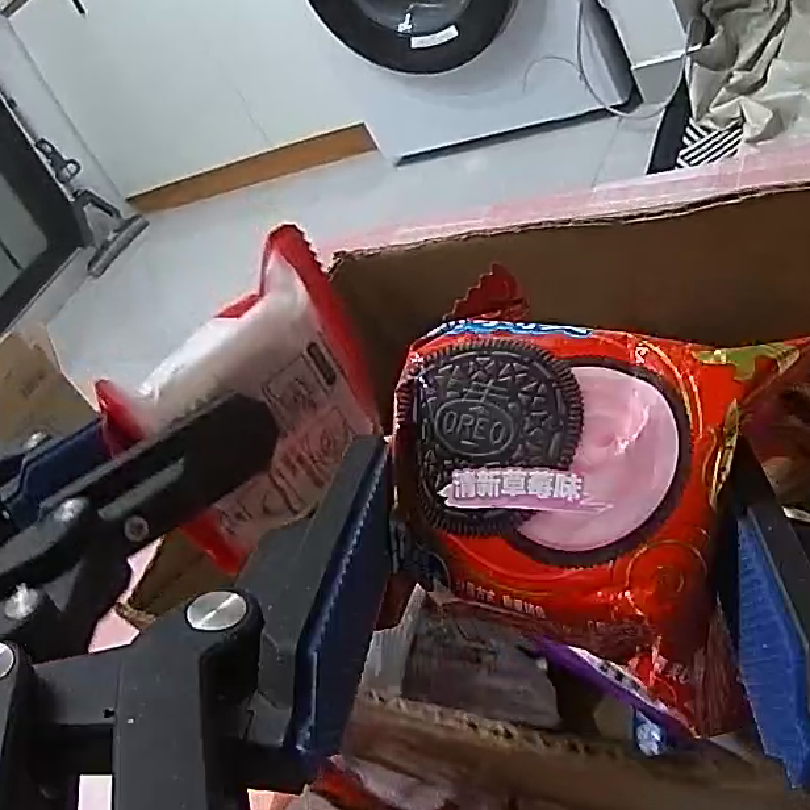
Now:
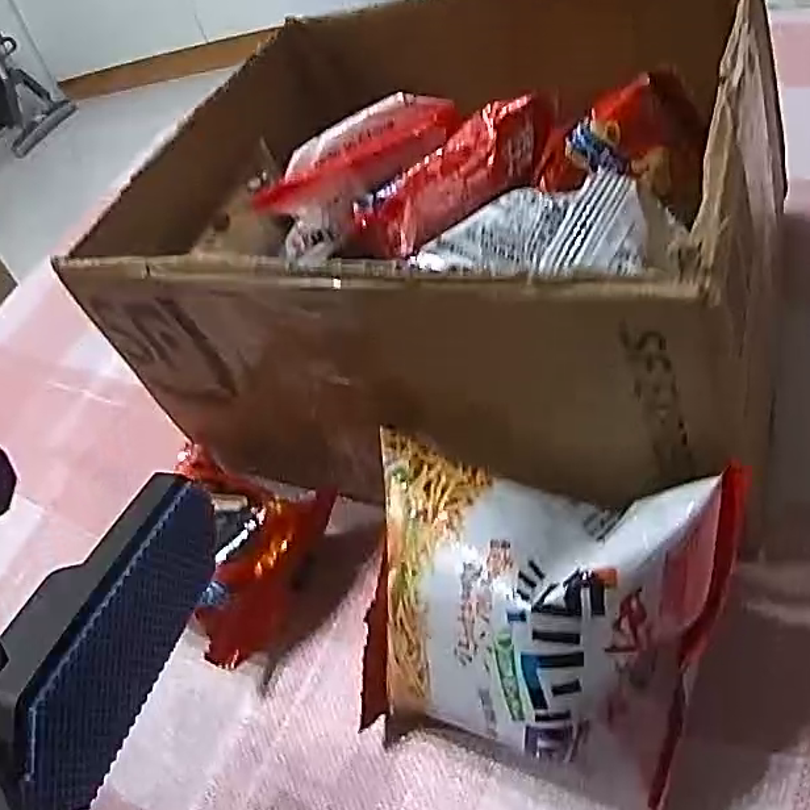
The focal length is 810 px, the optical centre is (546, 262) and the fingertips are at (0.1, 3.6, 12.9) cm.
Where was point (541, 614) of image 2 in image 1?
out of view
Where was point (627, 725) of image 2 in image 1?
out of view
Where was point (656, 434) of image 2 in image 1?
out of view
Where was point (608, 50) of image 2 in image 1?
[722, 280]
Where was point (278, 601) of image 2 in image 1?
out of view
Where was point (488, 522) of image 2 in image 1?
out of view
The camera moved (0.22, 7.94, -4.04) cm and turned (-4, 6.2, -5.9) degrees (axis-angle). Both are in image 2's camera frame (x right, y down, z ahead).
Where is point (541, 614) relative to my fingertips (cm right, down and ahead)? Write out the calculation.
Match in image 1: out of view, so can't triangulate
Depth: about 16.5 cm
Right of the camera: about -0.1 cm
Down from the camera: about 7.7 cm
From the fingertips = (right, down, depth) - fingertips = (-0.1, 7.7, 16.5) - (0.1, 3.6, 12.9) = (-0.2, 4.1, 3.6) cm
Between the fingers? no
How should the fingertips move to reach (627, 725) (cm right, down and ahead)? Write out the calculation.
Match in image 1: out of view, so can't triangulate
Depth: about 17.2 cm
Right of the camera: about 2.0 cm
Down from the camera: about 11.2 cm
From the fingertips = (right, down, depth) - fingertips = (2.0, 11.2, 17.2) - (0.1, 3.6, 12.9) = (1.9, 7.6, 4.3) cm
Between the fingers? no
